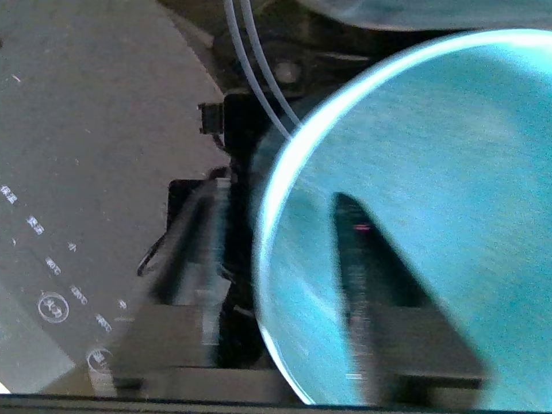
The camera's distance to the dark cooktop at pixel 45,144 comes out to 18.2 cm.
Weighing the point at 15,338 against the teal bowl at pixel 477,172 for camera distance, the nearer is the teal bowl at pixel 477,172.
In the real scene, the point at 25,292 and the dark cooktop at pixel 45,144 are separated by 8.1 cm, point to point.
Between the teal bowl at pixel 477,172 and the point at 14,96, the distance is 21.4 cm.
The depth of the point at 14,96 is 17.4 cm.
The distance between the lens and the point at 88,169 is 18.7 cm.
